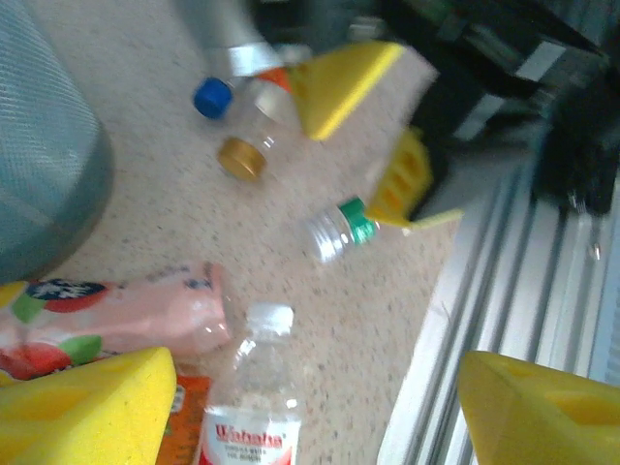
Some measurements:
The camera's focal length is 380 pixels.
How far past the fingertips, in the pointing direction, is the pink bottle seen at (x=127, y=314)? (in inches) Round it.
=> About 5 in.
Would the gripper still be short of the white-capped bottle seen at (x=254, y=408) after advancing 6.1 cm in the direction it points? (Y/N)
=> Y.
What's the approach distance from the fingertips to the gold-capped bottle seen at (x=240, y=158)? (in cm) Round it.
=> About 23 cm.
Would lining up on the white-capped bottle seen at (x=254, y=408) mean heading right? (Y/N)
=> N.
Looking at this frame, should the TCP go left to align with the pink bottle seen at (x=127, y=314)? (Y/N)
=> Y.
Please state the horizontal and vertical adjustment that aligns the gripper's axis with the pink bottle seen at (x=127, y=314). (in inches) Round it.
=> Left by 5 in, then down by 3 in.
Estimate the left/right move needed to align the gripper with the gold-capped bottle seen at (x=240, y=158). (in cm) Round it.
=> Left by 6 cm.
